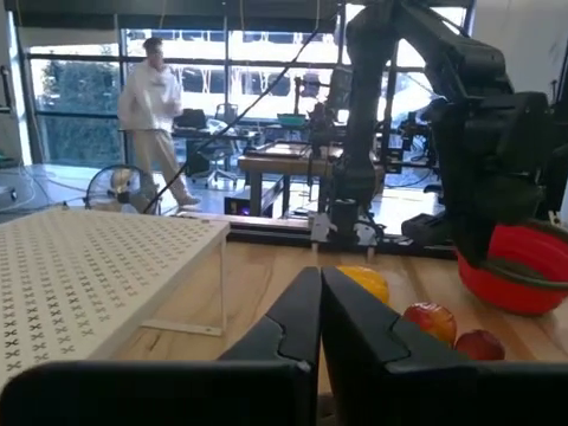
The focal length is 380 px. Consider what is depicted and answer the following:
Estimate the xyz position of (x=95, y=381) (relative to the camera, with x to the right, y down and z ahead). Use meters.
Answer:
(-0.017, 0.015, 0.034)

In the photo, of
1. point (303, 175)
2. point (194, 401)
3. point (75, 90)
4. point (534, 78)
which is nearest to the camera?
point (194, 401)

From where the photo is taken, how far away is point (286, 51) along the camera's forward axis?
4.139m

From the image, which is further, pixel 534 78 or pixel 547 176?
pixel 534 78

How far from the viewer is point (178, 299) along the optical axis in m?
0.537

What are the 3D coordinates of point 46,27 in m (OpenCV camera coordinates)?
(-2.803, -2.187, 4.546)

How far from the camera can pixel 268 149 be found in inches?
92.26

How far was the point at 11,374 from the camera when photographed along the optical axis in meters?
0.183

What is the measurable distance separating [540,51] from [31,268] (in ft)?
14.004

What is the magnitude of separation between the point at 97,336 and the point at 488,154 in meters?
0.370

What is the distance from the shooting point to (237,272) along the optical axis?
2.080 feet

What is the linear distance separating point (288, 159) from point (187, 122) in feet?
9.020

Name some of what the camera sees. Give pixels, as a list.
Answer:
- person (155, 113)
- bowl (524, 266)

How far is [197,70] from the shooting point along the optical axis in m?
4.352

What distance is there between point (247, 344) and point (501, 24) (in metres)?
4.270

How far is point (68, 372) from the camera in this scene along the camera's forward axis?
34 millimetres

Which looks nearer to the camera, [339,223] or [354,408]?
[354,408]

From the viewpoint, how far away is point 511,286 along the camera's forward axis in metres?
0.512
